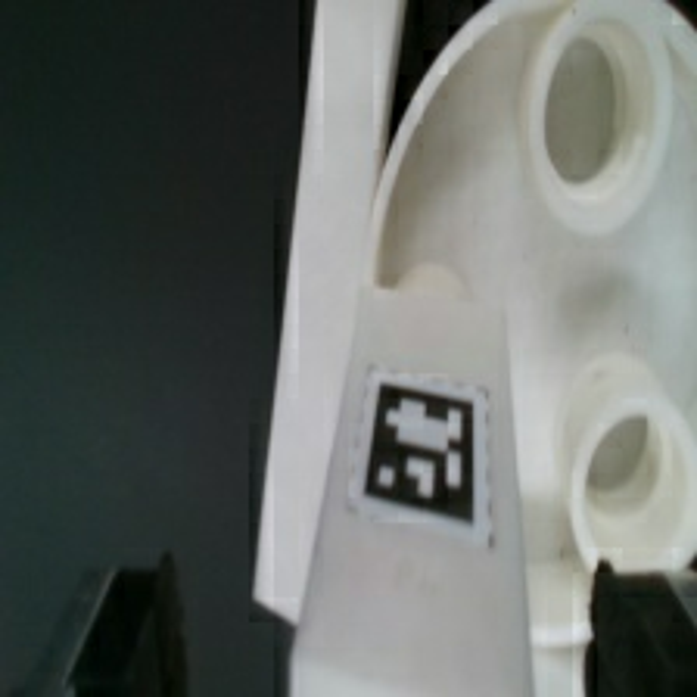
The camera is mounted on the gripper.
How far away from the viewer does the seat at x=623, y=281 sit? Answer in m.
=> 0.147 m
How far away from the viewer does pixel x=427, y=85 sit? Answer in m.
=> 0.128 m
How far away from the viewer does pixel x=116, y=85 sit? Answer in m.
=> 0.169 m
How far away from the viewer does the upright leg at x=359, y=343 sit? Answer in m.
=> 0.118 m
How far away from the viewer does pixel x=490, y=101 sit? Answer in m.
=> 0.145 m
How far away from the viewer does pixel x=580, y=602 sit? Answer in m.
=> 0.147 m
